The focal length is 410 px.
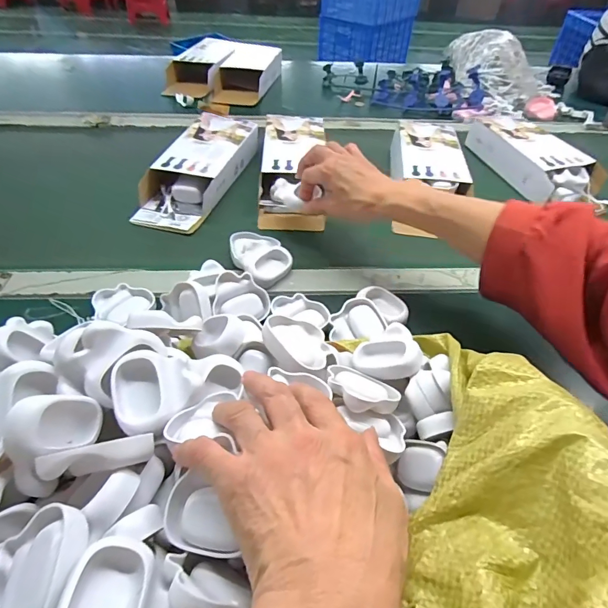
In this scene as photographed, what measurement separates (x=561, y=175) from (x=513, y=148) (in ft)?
0.287

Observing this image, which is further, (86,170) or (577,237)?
(86,170)

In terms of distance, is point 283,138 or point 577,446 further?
point 283,138

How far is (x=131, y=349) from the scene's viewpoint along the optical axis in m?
0.305

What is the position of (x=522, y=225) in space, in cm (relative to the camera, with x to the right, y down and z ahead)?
(19.5, -7.0, 36.3)

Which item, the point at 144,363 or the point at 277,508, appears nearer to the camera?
the point at 277,508

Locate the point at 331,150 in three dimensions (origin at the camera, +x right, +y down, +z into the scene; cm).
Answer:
(3.2, -18.0, 47.7)

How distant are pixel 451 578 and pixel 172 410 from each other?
199mm

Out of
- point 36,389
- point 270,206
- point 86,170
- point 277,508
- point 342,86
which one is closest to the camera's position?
point 277,508

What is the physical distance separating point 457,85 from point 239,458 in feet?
2.938

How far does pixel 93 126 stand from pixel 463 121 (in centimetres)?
70.1

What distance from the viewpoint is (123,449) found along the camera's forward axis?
244mm

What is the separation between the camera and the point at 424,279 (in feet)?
1.643

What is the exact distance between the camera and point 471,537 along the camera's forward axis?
0.660 ft

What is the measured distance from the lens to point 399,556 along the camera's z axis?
18.5cm

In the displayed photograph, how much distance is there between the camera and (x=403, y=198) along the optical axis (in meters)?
0.419

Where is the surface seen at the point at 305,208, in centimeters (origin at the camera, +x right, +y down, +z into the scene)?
(0.2, -11.9, 50.5)

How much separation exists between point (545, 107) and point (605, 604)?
97.0 cm

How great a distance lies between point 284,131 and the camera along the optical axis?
65.1 centimetres

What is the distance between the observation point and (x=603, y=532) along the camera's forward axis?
16.5 centimetres

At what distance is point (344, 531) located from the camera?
0.181m

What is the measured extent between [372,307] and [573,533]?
0.284 m

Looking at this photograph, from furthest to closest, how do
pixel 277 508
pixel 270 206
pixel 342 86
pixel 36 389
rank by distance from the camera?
pixel 342 86 → pixel 270 206 → pixel 36 389 → pixel 277 508
